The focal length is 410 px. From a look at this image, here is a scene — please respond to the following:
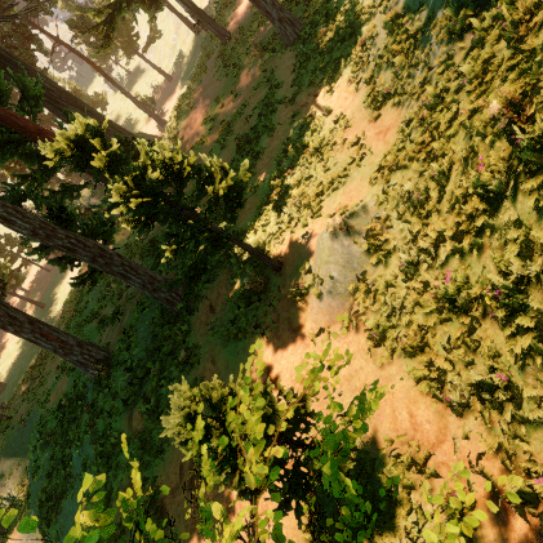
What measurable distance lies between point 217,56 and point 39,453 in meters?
25.9

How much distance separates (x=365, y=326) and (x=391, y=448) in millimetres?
2336

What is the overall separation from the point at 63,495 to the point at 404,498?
51.7 feet

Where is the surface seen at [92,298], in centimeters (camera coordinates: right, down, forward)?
(-1022, 144, 2491)

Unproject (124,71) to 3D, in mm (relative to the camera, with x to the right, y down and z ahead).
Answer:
(-25099, -34644, 70659)

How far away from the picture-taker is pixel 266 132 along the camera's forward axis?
17.3 metres

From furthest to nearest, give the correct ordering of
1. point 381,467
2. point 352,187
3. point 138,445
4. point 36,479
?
point 36,479
point 138,445
point 352,187
point 381,467

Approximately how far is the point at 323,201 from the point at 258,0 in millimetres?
13419

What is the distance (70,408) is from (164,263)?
8006 millimetres

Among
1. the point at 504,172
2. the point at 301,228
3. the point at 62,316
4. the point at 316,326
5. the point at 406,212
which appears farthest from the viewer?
the point at 62,316

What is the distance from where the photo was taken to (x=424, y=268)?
25.0ft

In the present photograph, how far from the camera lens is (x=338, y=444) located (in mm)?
3804

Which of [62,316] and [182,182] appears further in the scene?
[62,316]

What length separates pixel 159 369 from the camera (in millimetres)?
13951

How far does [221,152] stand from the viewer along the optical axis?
2034 centimetres

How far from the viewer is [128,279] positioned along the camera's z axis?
45.9 ft

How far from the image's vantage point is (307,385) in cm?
359

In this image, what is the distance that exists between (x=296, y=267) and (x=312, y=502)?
712 centimetres

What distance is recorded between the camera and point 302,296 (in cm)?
1034

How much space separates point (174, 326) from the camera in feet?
45.1

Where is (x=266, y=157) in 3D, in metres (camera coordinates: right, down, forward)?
(-0.16, -4.53, 16.07)

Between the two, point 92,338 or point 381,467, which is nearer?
point 381,467

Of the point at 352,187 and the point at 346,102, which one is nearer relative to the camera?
the point at 352,187
